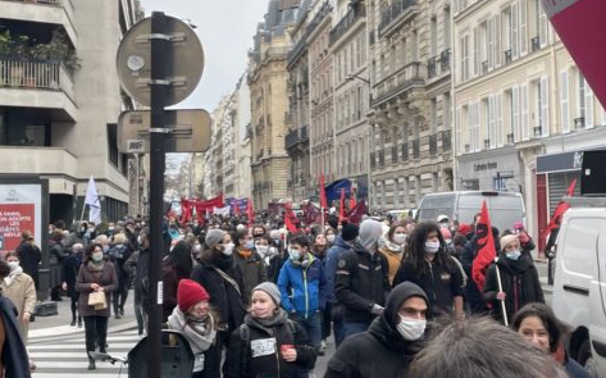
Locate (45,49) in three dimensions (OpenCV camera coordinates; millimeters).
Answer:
(-8136, -4435, 31975)

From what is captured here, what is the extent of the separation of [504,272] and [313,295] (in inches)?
113

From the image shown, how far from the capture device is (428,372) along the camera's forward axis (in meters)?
1.98

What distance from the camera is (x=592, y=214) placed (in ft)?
31.7

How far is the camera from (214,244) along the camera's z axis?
367 inches

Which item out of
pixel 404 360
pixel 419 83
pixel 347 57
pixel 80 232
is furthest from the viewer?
pixel 347 57

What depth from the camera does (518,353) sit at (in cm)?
197

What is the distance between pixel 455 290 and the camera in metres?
10.2

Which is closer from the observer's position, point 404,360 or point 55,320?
point 404,360

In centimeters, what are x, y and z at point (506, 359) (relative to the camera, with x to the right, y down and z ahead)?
(40, 33, 194)

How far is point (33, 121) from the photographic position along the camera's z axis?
33.9m

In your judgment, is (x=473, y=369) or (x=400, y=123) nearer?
(x=473, y=369)

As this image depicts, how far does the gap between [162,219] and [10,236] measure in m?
16.5

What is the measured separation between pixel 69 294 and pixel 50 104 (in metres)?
11.7

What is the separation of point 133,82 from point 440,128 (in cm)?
4087

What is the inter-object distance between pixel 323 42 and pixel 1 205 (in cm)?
5816

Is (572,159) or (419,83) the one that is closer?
(572,159)

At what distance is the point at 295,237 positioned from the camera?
13166 millimetres

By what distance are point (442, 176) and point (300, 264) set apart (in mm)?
33070

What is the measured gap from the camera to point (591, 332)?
30.8ft

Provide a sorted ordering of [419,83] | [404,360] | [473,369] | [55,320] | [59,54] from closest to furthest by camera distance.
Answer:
[473,369] < [404,360] < [55,320] < [59,54] < [419,83]

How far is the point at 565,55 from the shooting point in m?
30.3

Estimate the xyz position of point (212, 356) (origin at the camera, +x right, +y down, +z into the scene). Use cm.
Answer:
(-57, 106, 638)
